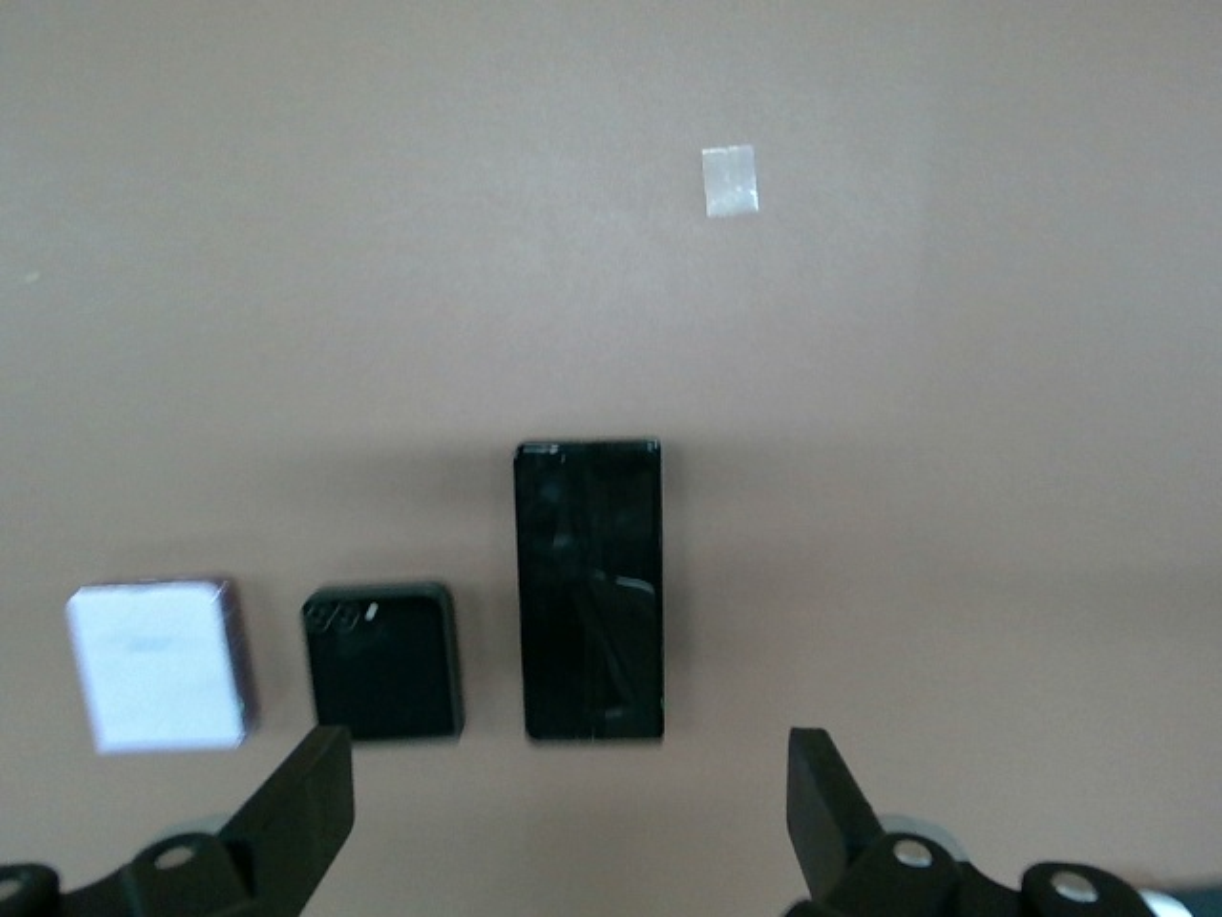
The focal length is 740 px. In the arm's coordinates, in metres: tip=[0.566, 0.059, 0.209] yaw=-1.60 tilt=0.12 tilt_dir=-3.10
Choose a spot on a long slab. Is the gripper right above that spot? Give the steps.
Long slab: at (590, 589)
Going straight down, the gripper lands at: (591, 513)
Offset right in the image ~ -0.002 m
Offset up in the image ~ -0.038 m
Image right, in the arm's axes = (cos(yaw), sin(yaw)) = (cos(-1.60), sin(-1.60)) = (-0.029, -1.000)
Image up, in the arm's axes = (-sin(yaw), cos(yaw)) = (1.000, -0.029)
Move = offset right * image right + offset up * image up = -0.002 * (-0.029, -1.000) + (-0.038) * (1.000, -0.029) = (-0.038, 0.003) m
Target = tip + move = (0.566, 0.059) + (-0.038, 0.003) = (0.528, 0.062) m
Length of the move = sqrt((-0.038)**2 + 0.003**2) = 0.038 m
Lined up (within 0.02 m)? 0.038 >= 0.02, so no
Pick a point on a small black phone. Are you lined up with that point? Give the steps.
Small black phone: at (386, 661)
Going straight down, the gripper lands at: (591, 513)
Offset right in the image ~ -0.107 m
Offset up in the image ~ -0.078 m
Image right, in the arm's axes = (cos(yaw), sin(yaw)) = (cos(-1.60), sin(-1.60)) = (-0.029, -1.000)
Image up, in the arm's axes = (-sin(yaw), cos(yaw)) = (1.000, -0.029)
Move = offset right * image right + offset up * image up = -0.107 * (-0.029, -1.000) + (-0.078) * (1.000, -0.029) = (-0.075, 0.109) m
Target = tip + move = (0.566, 0.059) + (-0.075, 0.109) = (0.491, 0.168) m
Length of the move = sqrt((-0.075)**2 + 0.109**2) = 0.132 m
Lined up (within 0.02 m)? 0.132 >= 0.02, so no
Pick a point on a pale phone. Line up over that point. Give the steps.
Pale phone: at (161, 661)
Going straight down, the gripper lands at: (591, 513)
Offset right in the image ~ -0.220 m
Offset up in the image ~ -0.074 m
Image right, in the arm's axes = (cos(yaw), sin(yaw)) = (cos(-1.60), sin(-1.60)) = (-0.029, -1.000)
Image up, in the arm's axes = (-sin(yaw), cos(yaw)) = (1.000, -0.029)
Move = offset right * image right + offset up * image up = -0.220 * (-0.029, -1.000) + (-0.074) * (1.000, -0.029) = (-0.068, 0.222) m
Target = tip + move = (0.566, 0.059) + (-0.068, 0.222) = (0.498, 0.281) m
Length of the move = sqrt((-0.068)**2 + 0.222**2) = 0.232 m
Lined up before the move (within 0.02 m)? 0.232 >= 0.02, so no
